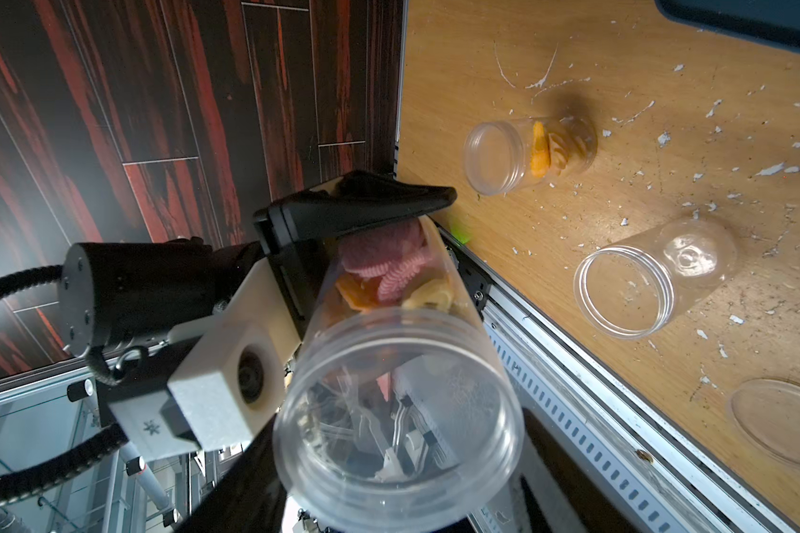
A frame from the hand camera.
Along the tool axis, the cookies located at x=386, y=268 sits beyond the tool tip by 6 centimeters.
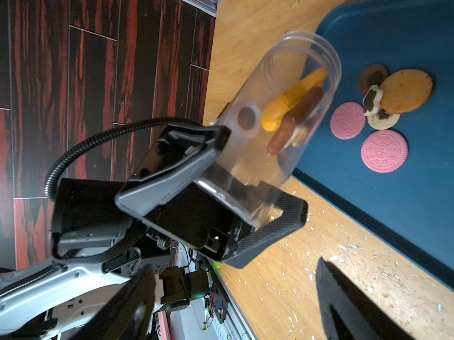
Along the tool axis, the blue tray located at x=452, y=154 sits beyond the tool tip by 9 centimeters.
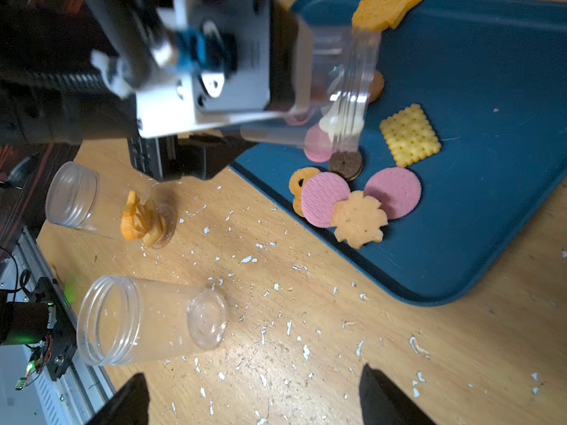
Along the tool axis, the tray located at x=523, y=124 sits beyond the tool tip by 14 centimeters.
